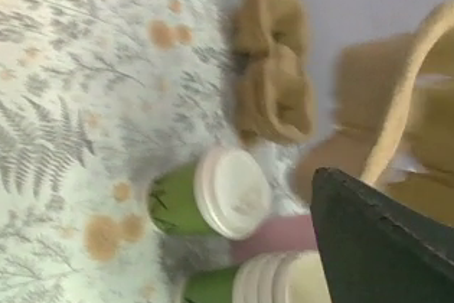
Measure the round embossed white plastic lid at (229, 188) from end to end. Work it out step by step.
Real size ≈ 8.7 cm
Opposite edges: (204, 155), (257, 226)
Size in the image = √((257 - 204)² + (226 - 155)²) = 89 px
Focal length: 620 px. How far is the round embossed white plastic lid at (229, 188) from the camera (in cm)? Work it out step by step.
Distance from the camera = focal length × real size / size in the image = 620 × 8.7 / 89 = 60.6 cm
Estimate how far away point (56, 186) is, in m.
0.606
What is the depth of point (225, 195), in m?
0.590
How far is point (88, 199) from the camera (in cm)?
62.7
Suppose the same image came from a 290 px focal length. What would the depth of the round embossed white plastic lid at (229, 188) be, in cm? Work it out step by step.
Distance from the camera = focal length × real size / size in the image = 290 × 8.7 / 89 = 28.3 cm
